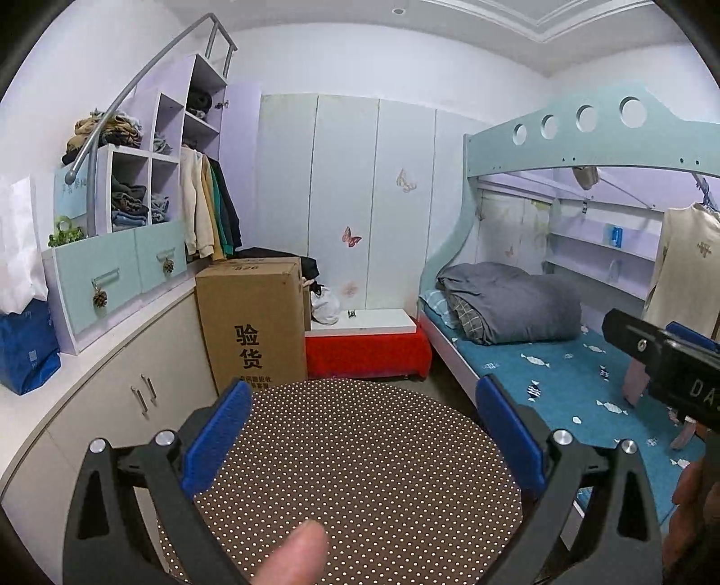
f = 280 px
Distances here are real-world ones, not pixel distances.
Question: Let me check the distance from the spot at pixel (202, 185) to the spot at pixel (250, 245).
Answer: 56.8 centimeters.

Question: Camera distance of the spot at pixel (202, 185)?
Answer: 109.5 centimeters.

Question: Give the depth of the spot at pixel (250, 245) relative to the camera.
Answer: 162.0 centimeters.

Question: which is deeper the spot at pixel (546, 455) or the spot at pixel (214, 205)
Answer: The spot at pixel (214, 205).

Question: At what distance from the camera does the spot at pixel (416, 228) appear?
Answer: 179.2 centimeters.

